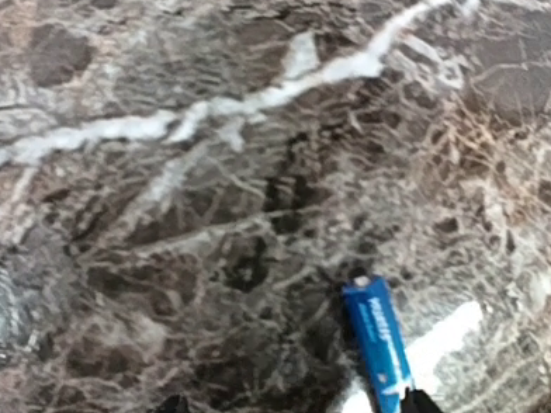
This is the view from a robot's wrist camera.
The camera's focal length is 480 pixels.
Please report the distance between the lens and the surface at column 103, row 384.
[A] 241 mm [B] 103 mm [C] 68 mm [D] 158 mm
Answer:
[B]
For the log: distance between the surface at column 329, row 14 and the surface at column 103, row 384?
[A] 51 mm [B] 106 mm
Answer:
[B]
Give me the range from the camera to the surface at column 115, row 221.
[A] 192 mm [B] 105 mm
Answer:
[B]
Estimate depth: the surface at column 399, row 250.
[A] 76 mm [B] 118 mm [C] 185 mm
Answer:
[B]
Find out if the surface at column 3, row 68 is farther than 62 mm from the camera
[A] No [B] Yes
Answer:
[B]
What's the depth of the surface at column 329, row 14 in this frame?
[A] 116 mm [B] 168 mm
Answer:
[A]
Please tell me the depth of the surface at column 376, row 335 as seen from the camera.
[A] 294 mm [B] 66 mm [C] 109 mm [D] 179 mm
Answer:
[C]
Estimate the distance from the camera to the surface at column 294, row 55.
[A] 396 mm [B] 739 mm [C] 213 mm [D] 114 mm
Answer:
[D]
